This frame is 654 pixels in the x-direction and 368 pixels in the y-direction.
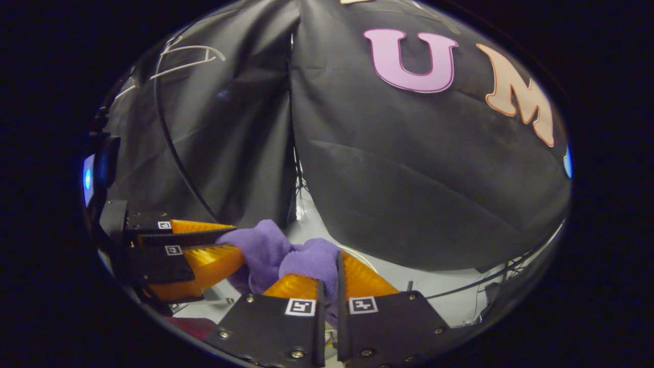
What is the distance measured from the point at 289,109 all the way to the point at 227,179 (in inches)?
17.82

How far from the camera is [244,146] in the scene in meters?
0.59

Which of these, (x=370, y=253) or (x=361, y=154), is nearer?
(x=361, y=154)

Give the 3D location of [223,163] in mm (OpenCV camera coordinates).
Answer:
(-422, -113, 554)

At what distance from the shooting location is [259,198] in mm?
762

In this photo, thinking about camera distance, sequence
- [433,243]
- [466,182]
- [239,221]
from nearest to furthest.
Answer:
[466,182], [433,243], [239,221]

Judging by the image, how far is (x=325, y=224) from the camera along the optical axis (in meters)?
0.99

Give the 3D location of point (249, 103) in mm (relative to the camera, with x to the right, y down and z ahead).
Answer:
(-304, -374, 497)

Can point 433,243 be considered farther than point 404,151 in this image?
Yes

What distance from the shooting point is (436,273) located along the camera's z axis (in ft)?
2.17

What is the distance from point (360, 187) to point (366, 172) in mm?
86

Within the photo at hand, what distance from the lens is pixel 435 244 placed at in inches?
23.21

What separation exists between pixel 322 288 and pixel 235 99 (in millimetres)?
658

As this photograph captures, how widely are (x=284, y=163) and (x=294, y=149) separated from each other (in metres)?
0.10

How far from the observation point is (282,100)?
610 millimetres

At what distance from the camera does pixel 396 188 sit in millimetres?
592

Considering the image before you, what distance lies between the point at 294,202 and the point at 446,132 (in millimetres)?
900

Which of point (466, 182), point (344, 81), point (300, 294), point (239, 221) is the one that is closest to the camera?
point (300, 294)

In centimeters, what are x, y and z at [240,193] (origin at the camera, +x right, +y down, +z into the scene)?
(-41.6, 2.9, 69.4)

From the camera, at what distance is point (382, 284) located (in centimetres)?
7.7

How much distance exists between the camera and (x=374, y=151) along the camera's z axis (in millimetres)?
578

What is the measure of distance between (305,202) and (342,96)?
84.4 cm

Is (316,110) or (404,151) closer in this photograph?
(404,151)
